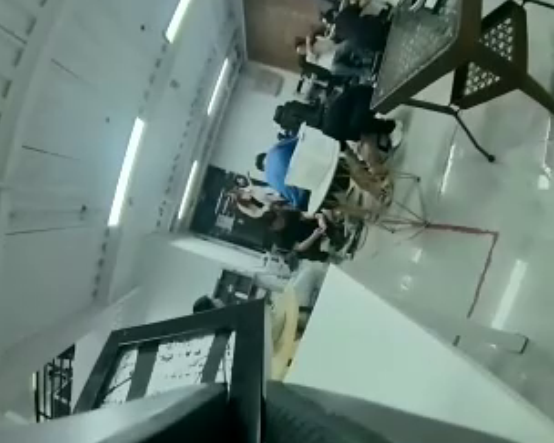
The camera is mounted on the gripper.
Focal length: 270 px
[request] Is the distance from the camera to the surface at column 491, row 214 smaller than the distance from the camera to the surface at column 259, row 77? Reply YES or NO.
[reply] YES
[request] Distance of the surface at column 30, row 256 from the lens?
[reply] 6.4 feet
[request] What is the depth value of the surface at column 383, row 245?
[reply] 6.7 feet
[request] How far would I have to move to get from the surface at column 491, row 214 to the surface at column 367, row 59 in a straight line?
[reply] 12.1 feet
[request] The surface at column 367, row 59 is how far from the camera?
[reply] 12.7 feet
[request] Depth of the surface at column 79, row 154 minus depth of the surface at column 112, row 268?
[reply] -3.6 feet
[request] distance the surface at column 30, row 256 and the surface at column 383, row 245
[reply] 10.1 feet
